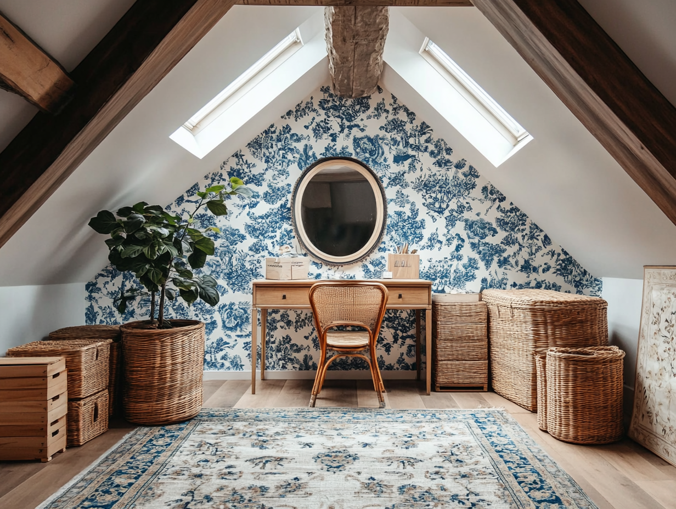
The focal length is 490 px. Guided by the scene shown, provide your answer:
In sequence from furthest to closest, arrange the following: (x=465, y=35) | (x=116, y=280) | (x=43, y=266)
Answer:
(x=116, y=280)
(x=43, y=266)
(x=465, y=35)

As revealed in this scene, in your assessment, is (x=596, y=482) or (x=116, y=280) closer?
(x=596, y=482)

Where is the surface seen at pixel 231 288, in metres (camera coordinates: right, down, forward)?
(-0.86, 0.27, 3.94)

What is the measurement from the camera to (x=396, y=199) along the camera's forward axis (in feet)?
13.0

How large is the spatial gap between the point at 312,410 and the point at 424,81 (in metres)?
2.42

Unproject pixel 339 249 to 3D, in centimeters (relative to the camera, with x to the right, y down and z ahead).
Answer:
(1, -4, 395)

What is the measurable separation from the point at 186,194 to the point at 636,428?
3407 millimetres

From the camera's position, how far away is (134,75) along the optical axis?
1.89 m

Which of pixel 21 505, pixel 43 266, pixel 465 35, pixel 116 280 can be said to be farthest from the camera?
pixel 116 280

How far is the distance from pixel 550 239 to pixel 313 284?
6.49ft

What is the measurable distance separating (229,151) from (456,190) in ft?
6.00

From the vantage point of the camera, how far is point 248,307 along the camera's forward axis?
12.9 feet

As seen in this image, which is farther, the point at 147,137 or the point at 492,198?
the point at 492,198

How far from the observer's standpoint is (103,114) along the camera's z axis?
1.94 meters

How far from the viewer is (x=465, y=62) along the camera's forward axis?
9.12 ft

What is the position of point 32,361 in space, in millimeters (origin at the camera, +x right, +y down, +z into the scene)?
(-1465, 515, 2355)

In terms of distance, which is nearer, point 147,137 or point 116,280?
point 147,137

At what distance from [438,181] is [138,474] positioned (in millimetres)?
2916

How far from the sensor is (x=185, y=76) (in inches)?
99.5

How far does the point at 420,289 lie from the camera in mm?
3463

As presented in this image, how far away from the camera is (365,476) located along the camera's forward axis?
2.15 m

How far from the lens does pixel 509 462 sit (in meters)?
2.29

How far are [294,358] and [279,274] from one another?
803 mm
